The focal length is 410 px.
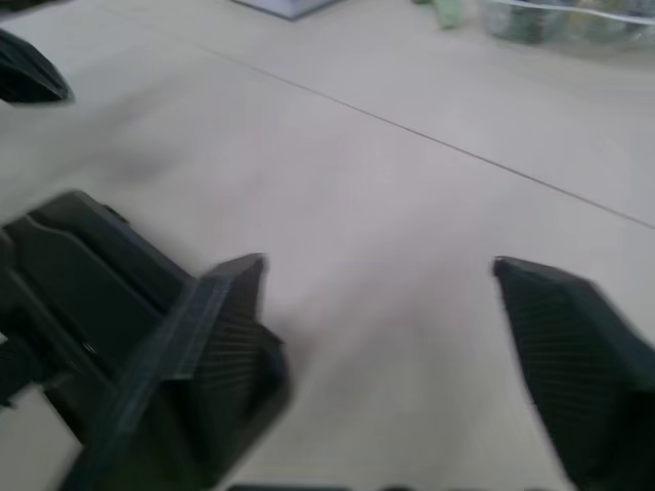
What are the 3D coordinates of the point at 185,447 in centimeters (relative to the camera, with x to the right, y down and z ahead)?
(-2.2, 3.1, 6.2)

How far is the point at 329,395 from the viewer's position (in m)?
0.178

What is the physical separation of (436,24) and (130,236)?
0.399 m

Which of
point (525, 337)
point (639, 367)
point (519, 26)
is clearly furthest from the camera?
point (519, 26)

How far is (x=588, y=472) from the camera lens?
6.7 cm

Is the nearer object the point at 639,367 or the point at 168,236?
the point at 639,367

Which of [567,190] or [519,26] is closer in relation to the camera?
[567,190]

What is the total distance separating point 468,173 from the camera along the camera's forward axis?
279mm

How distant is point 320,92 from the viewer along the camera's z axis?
0.371 meters

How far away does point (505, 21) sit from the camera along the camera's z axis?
421mm

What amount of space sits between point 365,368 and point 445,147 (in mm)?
187

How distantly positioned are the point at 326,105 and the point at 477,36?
0.639ft

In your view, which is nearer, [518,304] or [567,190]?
[518,304]

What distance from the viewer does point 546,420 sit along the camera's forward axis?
78 mm

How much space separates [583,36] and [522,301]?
0.430 meters

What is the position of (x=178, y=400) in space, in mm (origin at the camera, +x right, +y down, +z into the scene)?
(-22, 22, 59)

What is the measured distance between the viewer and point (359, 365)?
186 millimetres

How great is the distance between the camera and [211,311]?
6.8 centimetres

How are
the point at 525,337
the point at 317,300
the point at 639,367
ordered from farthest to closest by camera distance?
the point at 317,300
the point at 525,337
the point at 639,367

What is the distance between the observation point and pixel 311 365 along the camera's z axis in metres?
0.189

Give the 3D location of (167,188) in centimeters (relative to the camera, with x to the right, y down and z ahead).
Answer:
(-11.6, -4.2, 29.2)

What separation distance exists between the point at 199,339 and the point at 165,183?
26.1 cm
